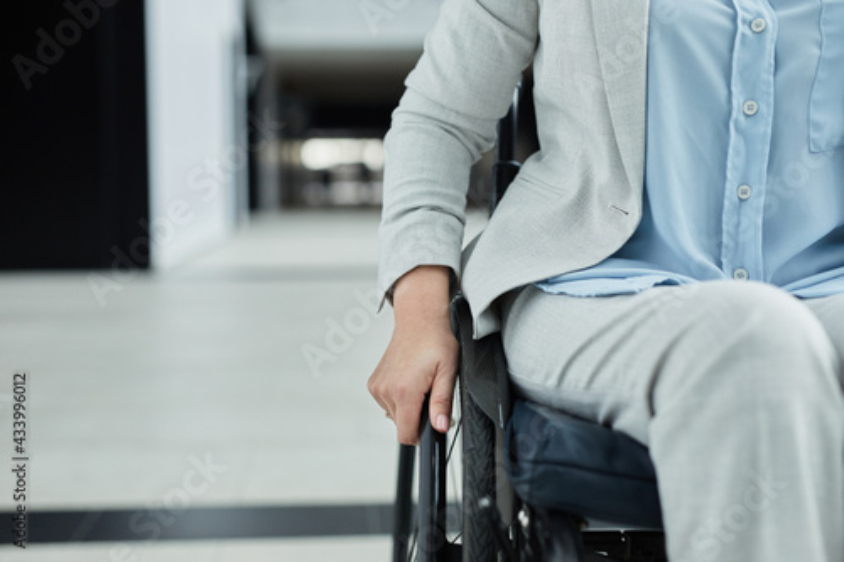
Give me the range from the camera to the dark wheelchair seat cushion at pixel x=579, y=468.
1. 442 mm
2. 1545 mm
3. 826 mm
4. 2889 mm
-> 2.
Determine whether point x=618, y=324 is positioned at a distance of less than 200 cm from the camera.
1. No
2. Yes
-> 2.
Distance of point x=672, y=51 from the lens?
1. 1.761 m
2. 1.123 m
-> 1.
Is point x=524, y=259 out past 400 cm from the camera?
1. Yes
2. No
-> 2.
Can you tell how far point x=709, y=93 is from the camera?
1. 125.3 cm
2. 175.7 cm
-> 2.
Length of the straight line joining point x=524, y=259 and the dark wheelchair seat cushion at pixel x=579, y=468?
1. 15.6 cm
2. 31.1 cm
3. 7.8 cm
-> 2.
